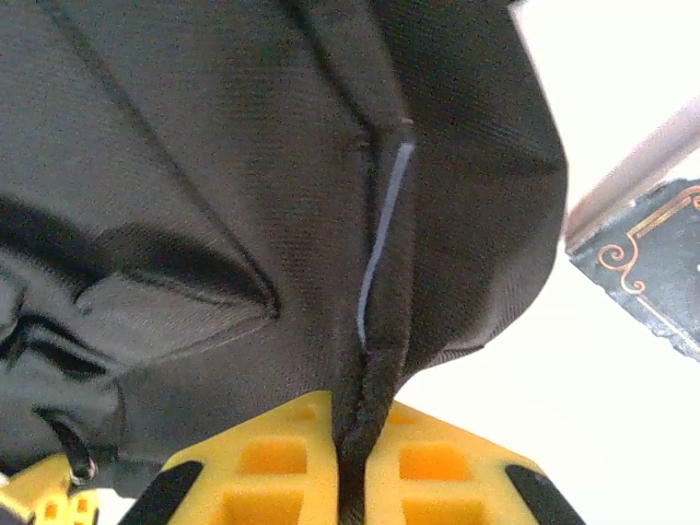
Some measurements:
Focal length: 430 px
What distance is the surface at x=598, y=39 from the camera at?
Its depth is about 114 mm.
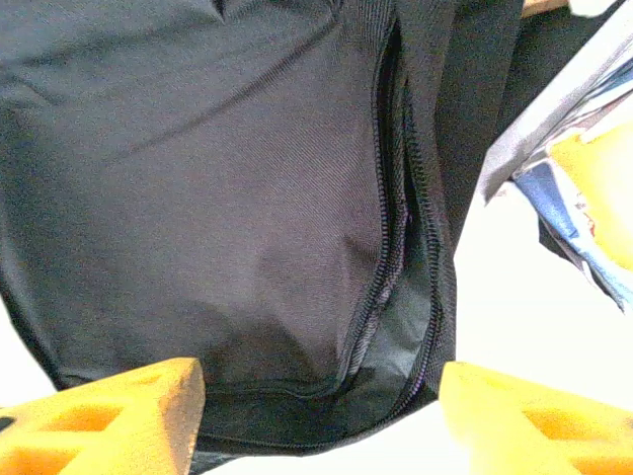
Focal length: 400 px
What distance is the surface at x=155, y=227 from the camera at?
Its depth is about 216 mm.
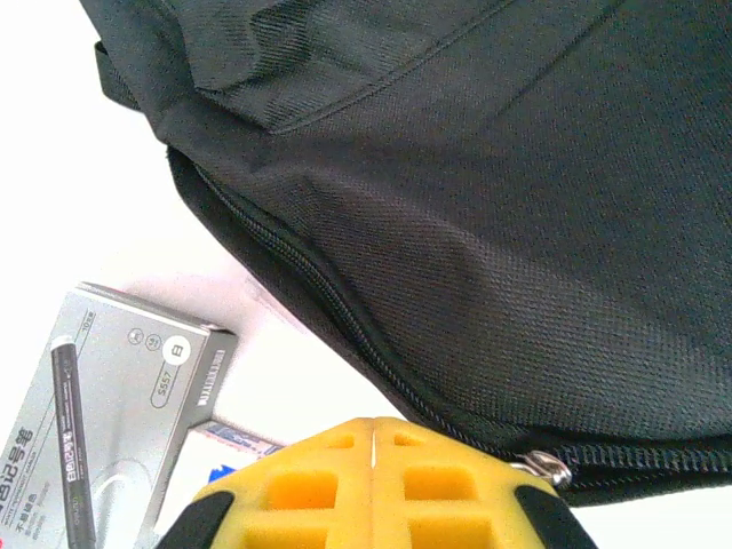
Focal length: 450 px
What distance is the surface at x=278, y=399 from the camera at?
Its depth is about 244 mm.
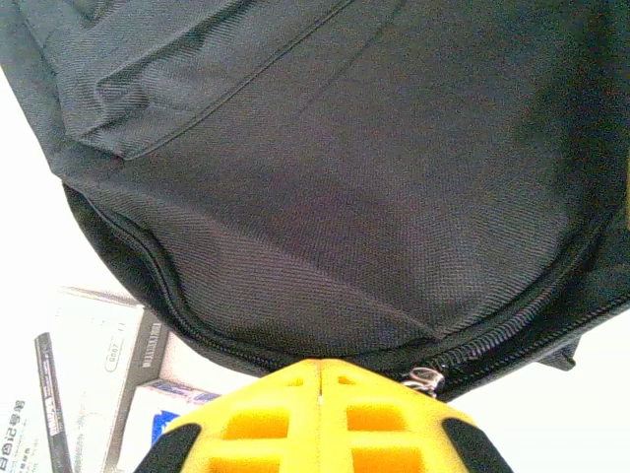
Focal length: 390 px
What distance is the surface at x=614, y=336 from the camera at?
Its depth is about 220 mm.
